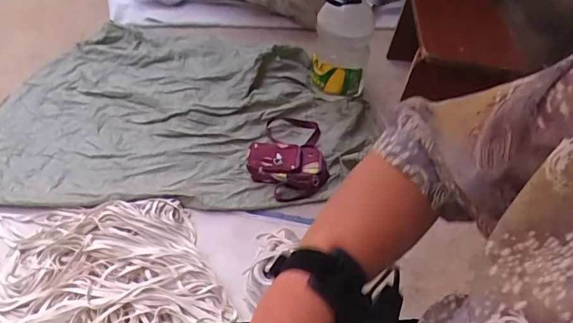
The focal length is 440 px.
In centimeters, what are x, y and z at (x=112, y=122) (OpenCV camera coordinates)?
(-48.6, -11.0, 122.2)

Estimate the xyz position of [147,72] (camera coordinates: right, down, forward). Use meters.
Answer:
(-0.459, -0.295, 1.446)

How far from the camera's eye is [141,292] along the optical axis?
0.80 m

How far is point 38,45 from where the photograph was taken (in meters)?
1.43

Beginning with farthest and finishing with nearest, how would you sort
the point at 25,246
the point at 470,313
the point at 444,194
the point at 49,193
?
the point at 49,193
the point at 25,246
the point at 444,194
the point at 470,313

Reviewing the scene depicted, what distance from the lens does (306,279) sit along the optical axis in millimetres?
284

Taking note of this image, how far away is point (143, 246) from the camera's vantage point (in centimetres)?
89.3

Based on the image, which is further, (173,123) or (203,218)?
(173,123)

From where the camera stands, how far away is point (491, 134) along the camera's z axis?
27.5cm

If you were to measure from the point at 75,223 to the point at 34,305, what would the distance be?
0.592 feet

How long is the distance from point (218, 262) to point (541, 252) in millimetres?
747

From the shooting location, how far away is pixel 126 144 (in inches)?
46.16

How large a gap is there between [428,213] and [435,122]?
0.07 metres

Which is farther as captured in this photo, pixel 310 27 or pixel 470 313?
pixel 310 27

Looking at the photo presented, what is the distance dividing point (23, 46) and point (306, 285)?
1494mm

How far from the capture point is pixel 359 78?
1.40 metres

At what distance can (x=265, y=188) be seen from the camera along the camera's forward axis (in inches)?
42.68

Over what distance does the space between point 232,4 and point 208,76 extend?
63.9 centimetres

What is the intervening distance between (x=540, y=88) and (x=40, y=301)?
0.87 metres

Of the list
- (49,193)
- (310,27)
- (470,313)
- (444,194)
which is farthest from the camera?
(310,27)

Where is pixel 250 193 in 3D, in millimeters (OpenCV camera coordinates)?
(-89, 78, 1072)

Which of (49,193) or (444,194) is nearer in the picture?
(444,194)

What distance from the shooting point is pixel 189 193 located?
1.05 m
